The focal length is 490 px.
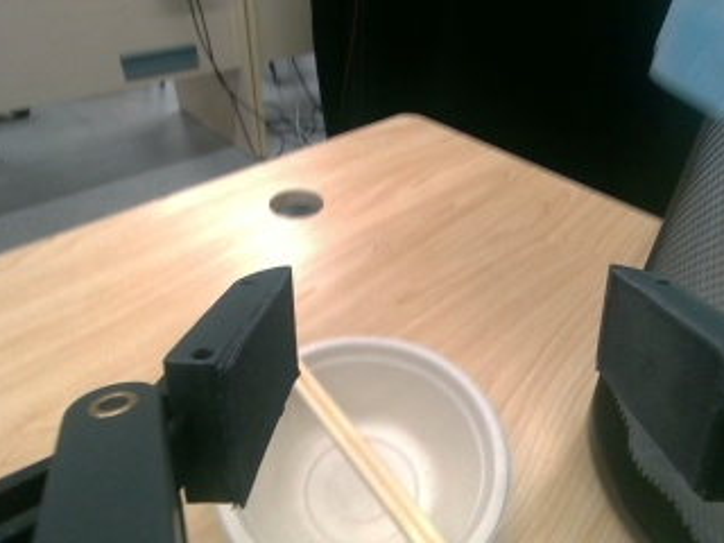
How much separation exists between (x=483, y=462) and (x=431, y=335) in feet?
0.405

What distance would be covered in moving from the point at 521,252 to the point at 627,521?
9.01 inches

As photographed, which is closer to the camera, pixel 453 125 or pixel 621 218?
pixel 621 218

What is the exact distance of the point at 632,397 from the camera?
86mm

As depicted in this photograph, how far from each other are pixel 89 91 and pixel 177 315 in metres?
1.258

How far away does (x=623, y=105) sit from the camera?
109.4cm

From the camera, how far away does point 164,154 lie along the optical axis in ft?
5.857

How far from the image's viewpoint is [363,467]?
0.694 feet

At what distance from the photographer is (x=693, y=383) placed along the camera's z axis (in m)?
0.070

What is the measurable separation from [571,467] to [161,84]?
2.458 m

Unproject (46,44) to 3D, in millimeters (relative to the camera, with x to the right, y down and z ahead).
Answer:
(-753, -545, 1229)

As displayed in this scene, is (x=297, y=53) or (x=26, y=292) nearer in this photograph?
(x=26, y=292)

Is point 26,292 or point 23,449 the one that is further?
point 26,292

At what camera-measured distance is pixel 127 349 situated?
1.063ft

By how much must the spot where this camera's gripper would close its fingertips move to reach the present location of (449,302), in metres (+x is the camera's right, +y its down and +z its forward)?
(0.048, 0.016, 0.254)

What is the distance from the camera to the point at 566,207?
478 millimetres

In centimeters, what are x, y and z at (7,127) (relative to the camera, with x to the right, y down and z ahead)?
(-129.7, -52.9, 189.7)

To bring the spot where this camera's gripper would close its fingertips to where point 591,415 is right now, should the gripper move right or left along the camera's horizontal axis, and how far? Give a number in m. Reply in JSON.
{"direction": "right", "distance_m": 0.118}

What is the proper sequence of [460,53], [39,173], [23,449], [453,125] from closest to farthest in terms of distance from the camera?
[23,449] < [460,53] < [453,125] < [39,173]

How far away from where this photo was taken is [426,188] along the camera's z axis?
1.624ft

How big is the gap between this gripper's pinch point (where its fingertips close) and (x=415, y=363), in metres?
0.159

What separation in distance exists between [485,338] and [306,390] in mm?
149

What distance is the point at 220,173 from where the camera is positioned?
5.533 ft

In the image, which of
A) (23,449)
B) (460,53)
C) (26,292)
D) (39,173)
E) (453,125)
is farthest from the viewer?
(39,173)

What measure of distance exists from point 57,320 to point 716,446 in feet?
1.229

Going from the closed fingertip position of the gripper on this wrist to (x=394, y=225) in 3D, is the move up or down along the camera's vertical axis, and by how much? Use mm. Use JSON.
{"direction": "up", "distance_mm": 49}

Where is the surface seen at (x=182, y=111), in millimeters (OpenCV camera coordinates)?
(-735, -656, 2073)
